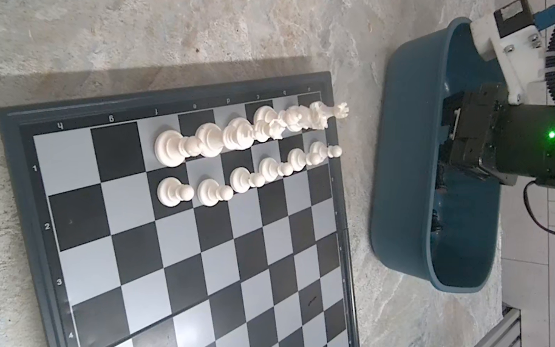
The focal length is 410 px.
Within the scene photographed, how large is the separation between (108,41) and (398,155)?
285 millimetres

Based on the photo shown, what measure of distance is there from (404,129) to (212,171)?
224 mm

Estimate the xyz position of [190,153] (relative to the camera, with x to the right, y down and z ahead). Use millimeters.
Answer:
(-49, -10, 218)

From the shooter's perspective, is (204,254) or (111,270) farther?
(204,254)

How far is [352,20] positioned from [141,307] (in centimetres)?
31.3

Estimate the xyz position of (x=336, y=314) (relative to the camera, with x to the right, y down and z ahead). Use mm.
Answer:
(48, 114, 360)

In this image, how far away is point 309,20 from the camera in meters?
0.360

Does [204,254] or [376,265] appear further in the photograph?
[376,265]

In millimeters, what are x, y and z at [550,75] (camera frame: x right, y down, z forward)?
(227, -77, 381)

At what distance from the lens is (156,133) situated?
23.1 cm

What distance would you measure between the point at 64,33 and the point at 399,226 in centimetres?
31.8

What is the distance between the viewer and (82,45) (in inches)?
8.63

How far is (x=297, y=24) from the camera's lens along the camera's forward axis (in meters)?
0.349

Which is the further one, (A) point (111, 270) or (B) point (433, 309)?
(B) point (433, 309)

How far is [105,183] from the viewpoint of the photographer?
0.687 feet

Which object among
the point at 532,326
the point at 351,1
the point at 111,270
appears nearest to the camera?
the point at 111,270

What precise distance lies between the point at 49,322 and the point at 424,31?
19.06 inches

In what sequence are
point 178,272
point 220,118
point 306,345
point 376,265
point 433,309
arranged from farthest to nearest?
point 433,309
point 376,265
point 306,345
point 220,118
point 178,272

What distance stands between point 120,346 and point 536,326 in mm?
763

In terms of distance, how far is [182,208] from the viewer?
244 millimetres

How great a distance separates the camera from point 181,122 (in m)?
0.243

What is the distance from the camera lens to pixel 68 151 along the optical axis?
19.5cm

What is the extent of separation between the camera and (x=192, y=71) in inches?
10.74
